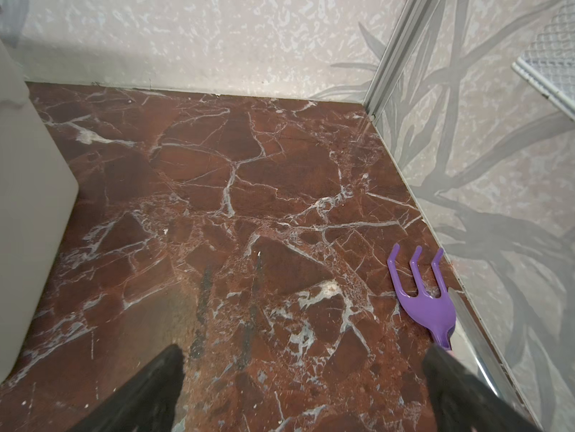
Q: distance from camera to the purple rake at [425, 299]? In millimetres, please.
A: 269 millimetres
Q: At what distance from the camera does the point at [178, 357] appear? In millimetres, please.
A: 93 millimetres
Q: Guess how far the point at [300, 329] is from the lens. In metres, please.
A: 0.240 metres
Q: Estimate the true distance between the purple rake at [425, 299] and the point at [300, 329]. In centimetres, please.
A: 15.0 centimetres
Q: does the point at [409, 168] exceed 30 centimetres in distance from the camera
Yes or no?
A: yes
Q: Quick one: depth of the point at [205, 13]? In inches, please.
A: 14.2 inches
